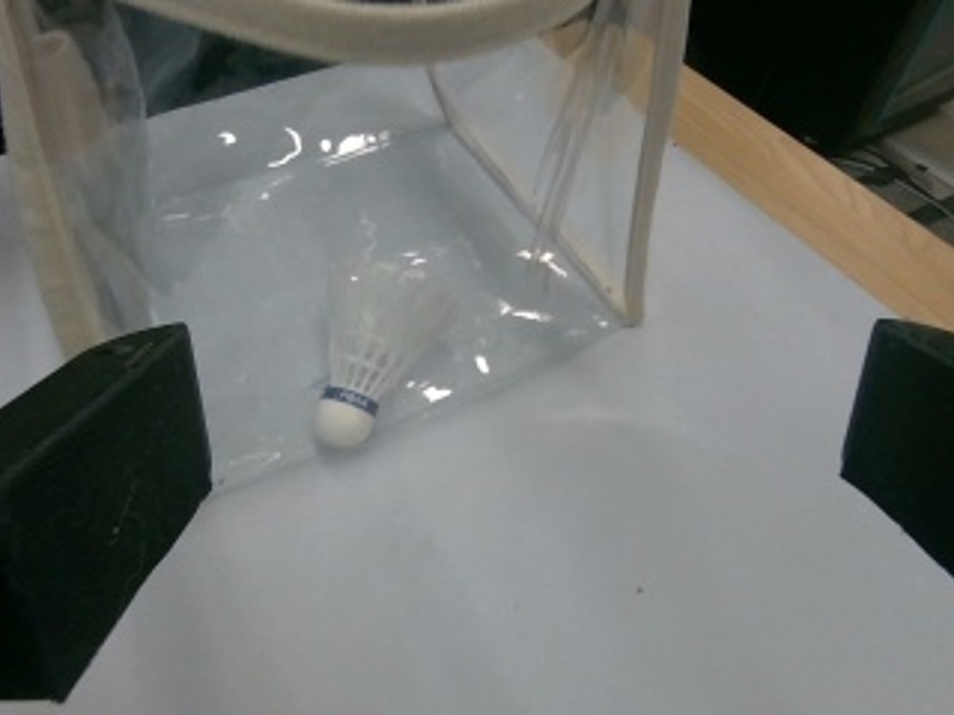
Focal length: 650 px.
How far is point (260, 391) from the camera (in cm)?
30.6
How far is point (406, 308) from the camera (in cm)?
33.4
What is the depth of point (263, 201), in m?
0.391
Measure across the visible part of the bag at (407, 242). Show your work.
Real span: about 23.3 cm
Edge pixels: (31, 242), (645, 242)
Apparent span = 645 - 31 = 614 px
